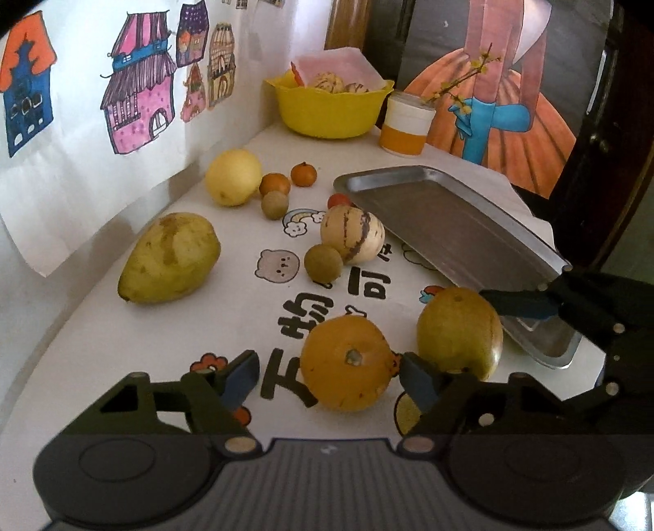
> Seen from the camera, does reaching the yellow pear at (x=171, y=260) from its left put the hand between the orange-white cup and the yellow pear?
no
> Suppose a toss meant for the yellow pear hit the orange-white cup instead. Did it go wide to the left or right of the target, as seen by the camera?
right
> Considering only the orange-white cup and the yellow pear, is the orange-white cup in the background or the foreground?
the background
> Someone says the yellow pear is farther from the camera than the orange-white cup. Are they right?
no
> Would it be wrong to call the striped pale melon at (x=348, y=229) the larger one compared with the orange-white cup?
yes
